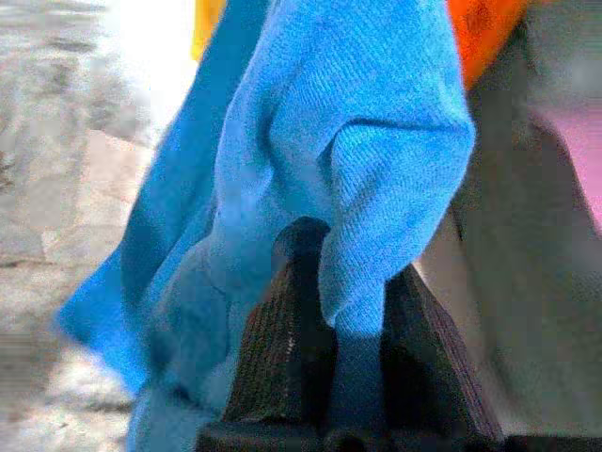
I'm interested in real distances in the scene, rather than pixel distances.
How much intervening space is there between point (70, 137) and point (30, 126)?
13.0 cm

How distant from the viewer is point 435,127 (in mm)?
63

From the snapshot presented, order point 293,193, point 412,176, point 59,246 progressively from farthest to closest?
1. point 59,246
2. point 293,193
3. point 412,176

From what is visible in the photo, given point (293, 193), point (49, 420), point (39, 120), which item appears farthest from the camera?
point (39, 120)

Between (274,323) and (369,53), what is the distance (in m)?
0.047

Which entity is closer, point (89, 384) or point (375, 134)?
point (375, 134)

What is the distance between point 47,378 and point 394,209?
874 millimetres

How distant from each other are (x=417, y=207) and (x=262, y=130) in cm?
3.9

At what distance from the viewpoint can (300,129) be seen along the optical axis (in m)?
0.072

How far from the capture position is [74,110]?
118.7 cm

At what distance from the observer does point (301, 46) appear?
0.225 feet

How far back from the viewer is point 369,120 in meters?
0.064

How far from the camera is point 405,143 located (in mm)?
62

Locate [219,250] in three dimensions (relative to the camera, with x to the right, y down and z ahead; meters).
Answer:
(-0.027, 0.010, 0.126)

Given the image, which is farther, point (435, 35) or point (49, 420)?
point (49, 420)

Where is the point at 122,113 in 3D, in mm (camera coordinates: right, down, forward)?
(-561, -338, 1202)

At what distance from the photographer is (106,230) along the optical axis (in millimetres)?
919

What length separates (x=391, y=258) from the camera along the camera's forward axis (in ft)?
0.207

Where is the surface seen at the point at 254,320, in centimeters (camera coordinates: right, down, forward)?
(-0.8, 1.7, 6.6)

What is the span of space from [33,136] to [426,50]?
4.313 ft

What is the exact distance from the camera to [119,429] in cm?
67.6

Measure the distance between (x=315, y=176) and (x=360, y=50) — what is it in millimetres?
24

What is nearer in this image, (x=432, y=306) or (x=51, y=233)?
(x=432, y=306)
